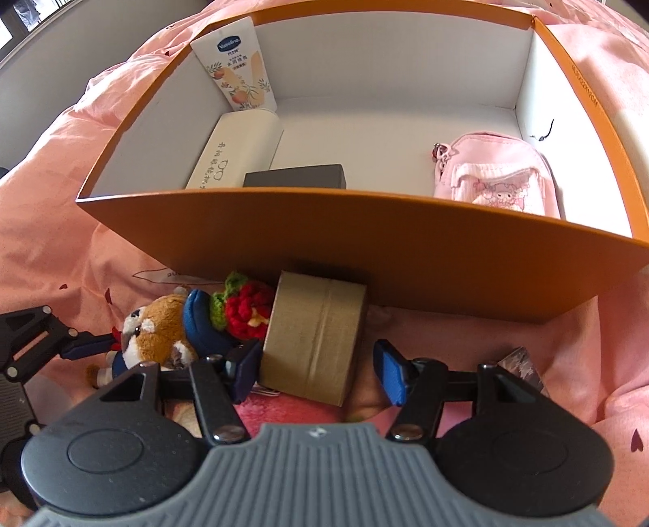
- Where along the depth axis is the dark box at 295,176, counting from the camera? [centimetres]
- The dark box at 295,176 is at a depth of 20.6 centimetres.
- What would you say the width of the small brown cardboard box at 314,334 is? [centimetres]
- Edge to edge, the small brown cardboard box at 314,334 spans 4.2 centimetres.
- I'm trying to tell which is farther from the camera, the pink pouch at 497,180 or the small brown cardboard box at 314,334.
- Out of the pink pouch at 497,180 and the small brown cardboard box at 314,334, the one further from the camera is the pink pouch.
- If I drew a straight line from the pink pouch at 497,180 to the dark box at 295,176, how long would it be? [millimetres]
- From the pink pouch at 497,180 to the dark box at 295,176 it is 136 millimetres.
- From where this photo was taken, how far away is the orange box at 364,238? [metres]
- Relative to the camera, the orange box at 364,238 sits at a depth of 0.114 metres.
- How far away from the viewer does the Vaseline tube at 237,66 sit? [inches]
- The Vaseline tube at 237,66 has a depth from the camera of 8.9 inches.
